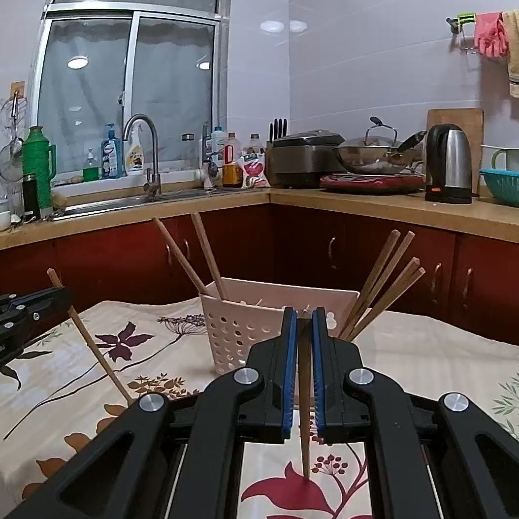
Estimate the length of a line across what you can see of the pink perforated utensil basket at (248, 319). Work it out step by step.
True size ≈ 15.9 cm
Edge pixels: (207, 331), (328, 289)
Apparent size = √((328 - 207)² + (331 - 289)²) = 128 px
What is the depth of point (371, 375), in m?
0.076
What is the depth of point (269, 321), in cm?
31.7
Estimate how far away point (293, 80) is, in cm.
173.0
